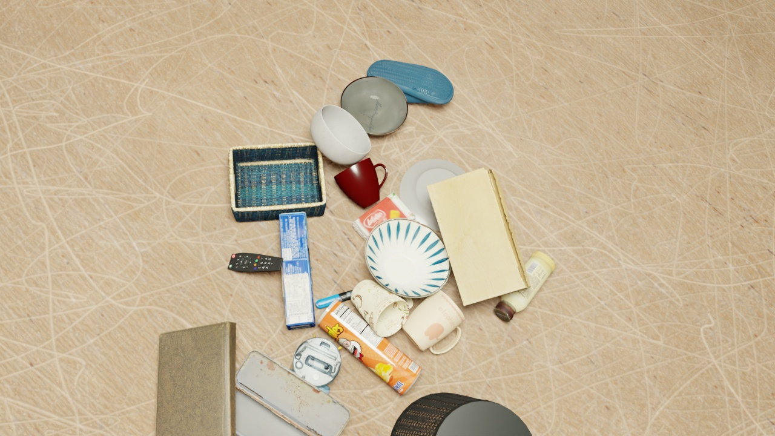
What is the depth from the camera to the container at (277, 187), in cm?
114.3
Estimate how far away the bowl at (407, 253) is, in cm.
111.2
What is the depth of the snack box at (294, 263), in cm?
109.1
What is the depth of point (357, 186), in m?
1.128
